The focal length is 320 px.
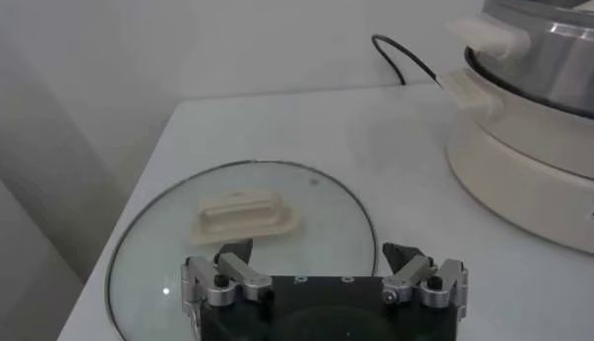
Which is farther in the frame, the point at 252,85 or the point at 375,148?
the point at 252,85

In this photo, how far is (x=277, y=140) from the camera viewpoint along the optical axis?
52.3cm

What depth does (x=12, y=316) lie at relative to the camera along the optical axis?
23.07 inches

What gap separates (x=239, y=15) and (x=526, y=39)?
0.44 meters

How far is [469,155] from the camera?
1.271 ft

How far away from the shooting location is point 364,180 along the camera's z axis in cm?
43.9

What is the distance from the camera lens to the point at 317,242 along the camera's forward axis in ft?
1.16

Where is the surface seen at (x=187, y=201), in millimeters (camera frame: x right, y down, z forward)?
(-138, 39, 409)

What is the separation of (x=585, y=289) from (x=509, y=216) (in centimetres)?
9.0

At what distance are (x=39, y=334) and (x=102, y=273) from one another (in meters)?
0.48

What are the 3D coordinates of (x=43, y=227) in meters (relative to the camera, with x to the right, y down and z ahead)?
(-0.642, 0.144, 0.822)

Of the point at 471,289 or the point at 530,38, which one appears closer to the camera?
the point at 530,38

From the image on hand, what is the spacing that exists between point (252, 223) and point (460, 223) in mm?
239

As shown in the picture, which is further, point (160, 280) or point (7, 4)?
point (7, 4)

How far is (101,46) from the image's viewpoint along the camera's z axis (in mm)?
575

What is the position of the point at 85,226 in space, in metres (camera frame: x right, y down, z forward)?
(-0.543, 0.143, 0.831)

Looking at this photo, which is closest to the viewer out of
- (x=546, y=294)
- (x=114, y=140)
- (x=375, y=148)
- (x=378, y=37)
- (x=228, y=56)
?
(x=546, y=294)

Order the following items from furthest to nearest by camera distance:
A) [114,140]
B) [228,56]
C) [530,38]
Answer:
[114,140]
[228,56]
[530,38]

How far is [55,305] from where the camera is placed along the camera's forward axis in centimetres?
68.8

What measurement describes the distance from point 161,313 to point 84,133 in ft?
1.76

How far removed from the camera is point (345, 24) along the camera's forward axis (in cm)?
58.0

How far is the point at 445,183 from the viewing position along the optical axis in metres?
0.42

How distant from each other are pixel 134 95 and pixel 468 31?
1.914 ft
